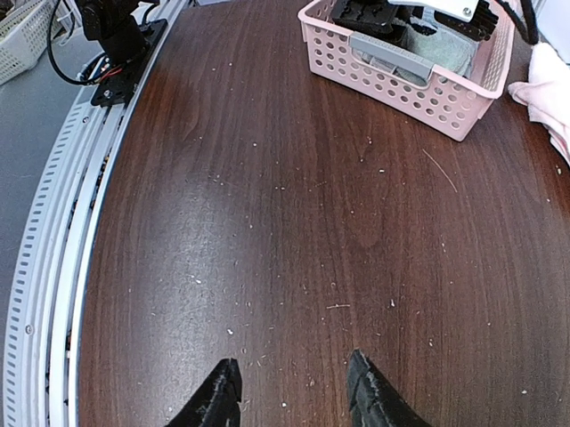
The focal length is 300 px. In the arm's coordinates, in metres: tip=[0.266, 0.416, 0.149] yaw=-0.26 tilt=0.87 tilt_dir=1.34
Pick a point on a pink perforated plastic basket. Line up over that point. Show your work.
Pink perforated plastic basket: at (451, 102)
Where the gripper would land: (301, 359)
Error right in the image ≈ 0.153 m
Error up in the image ≈ 0.210 m
Image right, in the arm's axes = (cos(yaw), sin(yaw)) = (cos(-0.26), sin(-0.26)) = (0.966, -0.257)
Image up, in the arm's axes = (-sin(yaw), cos(yaw)) = (0.257, 0.966)
Move = error right × image right + error up × image up = 0.153 × (0.966, -0.257) + 0.210 × (0.257, 0.966) = (0.202, 0.164) m
Goal = tip + move = (0.266, 0.416) + (0.202, 0.164) = (0.468, 0.580) m
Distance to move = √(0.202² + 0.164²) = 0.260 m
Lined up to begin with (within 0.02 m)? 0.260 ≥ 0.02, so no
